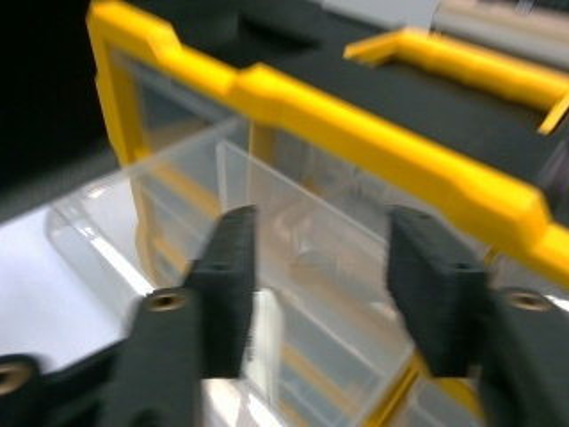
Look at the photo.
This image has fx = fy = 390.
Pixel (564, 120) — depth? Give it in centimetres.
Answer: ~17.4 centimetres
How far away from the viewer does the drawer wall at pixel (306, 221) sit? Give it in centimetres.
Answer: ~16.4 centimetres
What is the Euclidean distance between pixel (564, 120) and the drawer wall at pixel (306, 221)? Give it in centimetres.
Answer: ~12.8 centimetres
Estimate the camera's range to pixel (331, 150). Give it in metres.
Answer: ~0.159 metres
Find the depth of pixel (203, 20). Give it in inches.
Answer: ~9.0 inches
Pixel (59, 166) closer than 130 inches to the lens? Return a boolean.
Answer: true
